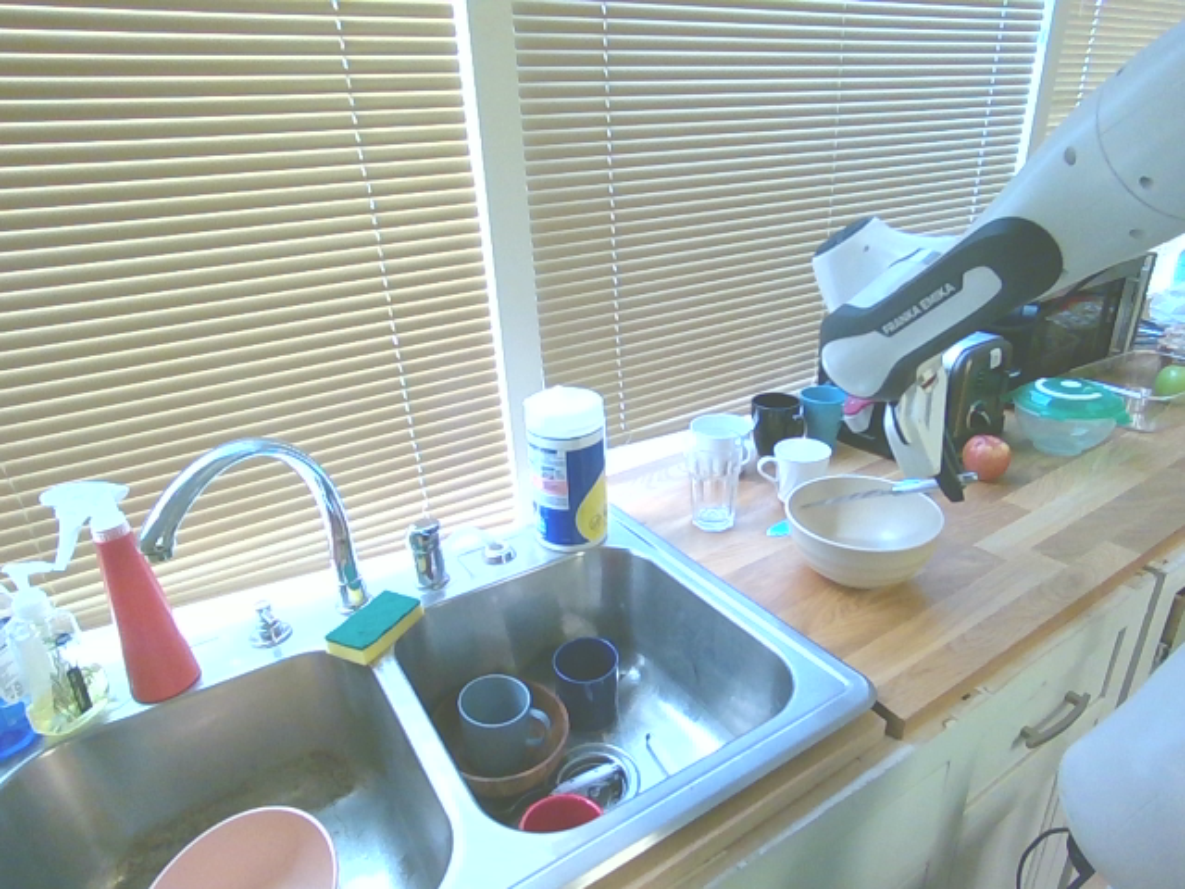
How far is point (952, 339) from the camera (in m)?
0.560
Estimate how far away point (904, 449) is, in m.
0.749
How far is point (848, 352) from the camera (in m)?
0.641
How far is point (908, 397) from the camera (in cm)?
75.7
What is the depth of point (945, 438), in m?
0.837
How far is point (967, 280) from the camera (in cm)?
51.7
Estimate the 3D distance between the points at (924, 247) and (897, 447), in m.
0.202
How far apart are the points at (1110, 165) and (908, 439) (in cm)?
35.1
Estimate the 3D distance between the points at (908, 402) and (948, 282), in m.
0.242
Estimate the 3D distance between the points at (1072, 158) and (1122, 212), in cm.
4.4
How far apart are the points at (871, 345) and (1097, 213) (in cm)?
19.5
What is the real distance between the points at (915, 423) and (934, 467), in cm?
5.4
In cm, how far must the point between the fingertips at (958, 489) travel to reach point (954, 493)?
1.3
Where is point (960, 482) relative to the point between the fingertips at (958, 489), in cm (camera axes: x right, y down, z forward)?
-1.0, -1.0, -2.3
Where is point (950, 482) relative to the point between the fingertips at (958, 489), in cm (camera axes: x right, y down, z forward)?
-1.8, -1.0, -1.9
